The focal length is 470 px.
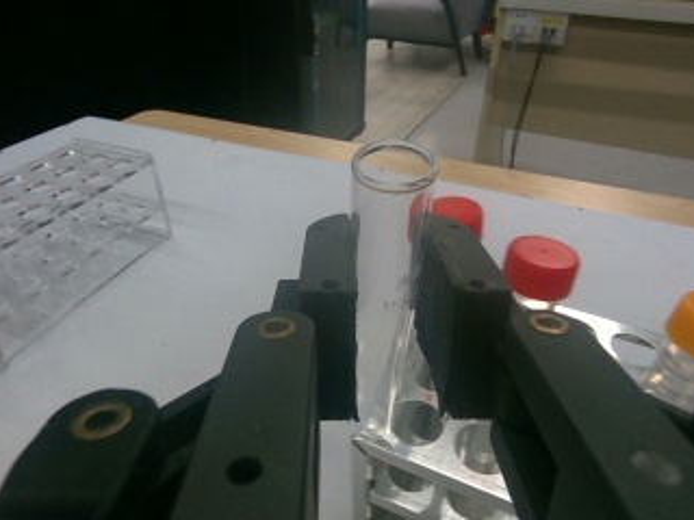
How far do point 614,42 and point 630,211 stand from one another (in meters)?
1.07

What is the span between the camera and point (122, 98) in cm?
116.3

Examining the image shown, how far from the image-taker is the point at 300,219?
40.9 cm

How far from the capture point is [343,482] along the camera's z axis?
219 millimetres

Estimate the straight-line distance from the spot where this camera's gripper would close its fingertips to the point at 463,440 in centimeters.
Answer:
7.4

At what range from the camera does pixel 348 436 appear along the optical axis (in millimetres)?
239

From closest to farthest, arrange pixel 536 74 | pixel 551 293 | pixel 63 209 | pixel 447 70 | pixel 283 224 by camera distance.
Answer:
1. pixel 551 293
2. pixel 63 209
3. pixel 283 224
4. pixel 536 74
5. pixel 447 70

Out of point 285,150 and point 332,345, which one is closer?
point 332,345

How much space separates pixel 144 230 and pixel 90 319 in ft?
0.33

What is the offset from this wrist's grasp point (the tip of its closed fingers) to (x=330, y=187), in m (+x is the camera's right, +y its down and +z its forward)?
(-0.025, -0.077, 0.343)

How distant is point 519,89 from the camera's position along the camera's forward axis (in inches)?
56.37

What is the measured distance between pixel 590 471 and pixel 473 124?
2645 millimetres

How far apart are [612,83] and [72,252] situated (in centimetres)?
145.1

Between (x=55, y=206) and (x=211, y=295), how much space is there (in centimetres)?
11.1

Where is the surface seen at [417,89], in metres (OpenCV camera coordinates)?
(0.451, -1.088, 3.006)

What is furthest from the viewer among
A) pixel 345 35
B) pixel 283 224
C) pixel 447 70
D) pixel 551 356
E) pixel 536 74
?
pixel 447 70

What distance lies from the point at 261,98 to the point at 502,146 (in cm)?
80.0

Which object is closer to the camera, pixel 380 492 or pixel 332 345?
pixel 332 345

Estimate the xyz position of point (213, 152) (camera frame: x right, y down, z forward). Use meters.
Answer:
(-0.148, -0.119, 0.524)

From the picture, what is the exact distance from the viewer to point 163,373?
27.2cm

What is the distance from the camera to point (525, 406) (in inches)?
2.78

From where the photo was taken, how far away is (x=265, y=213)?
0.42 meters

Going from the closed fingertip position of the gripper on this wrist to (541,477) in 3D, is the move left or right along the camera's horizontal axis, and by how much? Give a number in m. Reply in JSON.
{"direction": "right", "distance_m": 0.018}

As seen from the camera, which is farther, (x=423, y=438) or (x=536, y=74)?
(x=536, y=74)

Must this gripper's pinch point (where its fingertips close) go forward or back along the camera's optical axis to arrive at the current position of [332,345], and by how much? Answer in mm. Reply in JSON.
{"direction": "back", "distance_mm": 33}

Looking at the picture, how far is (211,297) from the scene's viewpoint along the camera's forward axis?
12.81 inches

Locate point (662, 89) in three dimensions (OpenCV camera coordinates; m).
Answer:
(0.861, -0.465, 1.270)
